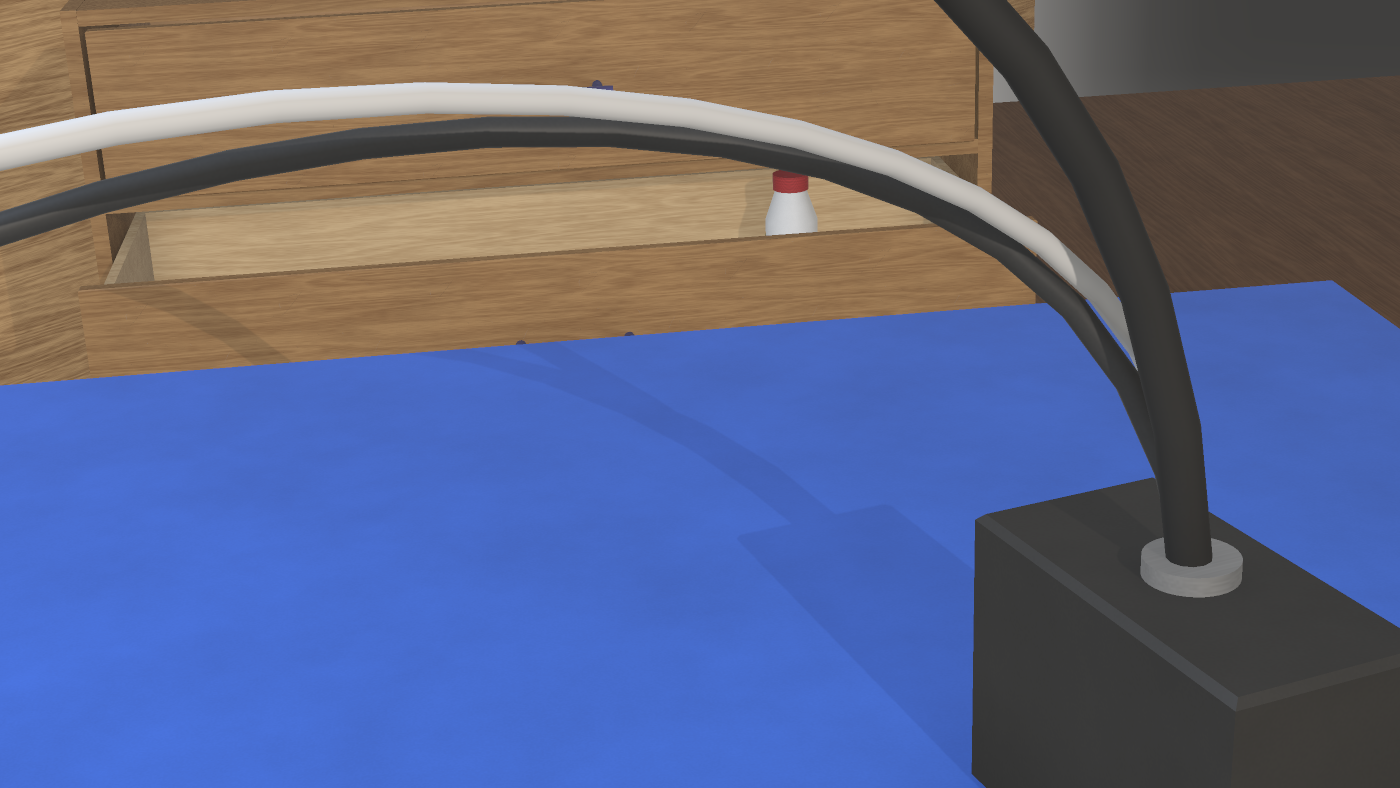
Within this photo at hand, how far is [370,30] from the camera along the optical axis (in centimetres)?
160.9

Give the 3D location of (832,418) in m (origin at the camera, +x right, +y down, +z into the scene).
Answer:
(0.053, 0.010, 0.812)

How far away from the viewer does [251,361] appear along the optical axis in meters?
1.499

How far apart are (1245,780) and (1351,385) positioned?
41.5 cm

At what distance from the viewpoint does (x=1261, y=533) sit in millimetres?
700

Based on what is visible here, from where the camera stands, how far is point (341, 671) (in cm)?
63.2

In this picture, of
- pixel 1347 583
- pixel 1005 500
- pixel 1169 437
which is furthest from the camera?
pixel 1005 500

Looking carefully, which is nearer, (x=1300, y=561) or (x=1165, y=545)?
(x=1165, y=545)

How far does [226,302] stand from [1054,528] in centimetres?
105.8

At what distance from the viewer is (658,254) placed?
1512mm

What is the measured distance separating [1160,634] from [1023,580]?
0.176 ft

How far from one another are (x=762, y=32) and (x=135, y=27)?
49.2 cm

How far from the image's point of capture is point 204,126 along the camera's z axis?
344 mm

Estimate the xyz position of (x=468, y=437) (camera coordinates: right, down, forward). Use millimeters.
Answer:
(-91, 17, 807)

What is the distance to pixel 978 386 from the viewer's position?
0.839 metres

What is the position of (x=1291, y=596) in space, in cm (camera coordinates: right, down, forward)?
(13.9, 4.8, 48.2)

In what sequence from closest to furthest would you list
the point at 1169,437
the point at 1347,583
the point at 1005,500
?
the point at 1169,437 → the point at 1347,583 → the point at 1005,500

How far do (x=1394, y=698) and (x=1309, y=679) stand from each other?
2.5cm

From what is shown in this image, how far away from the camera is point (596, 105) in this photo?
1.269 feet

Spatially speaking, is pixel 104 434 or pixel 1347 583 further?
pixel 104 434

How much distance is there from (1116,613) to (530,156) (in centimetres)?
123.1

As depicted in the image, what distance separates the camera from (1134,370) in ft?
1.577
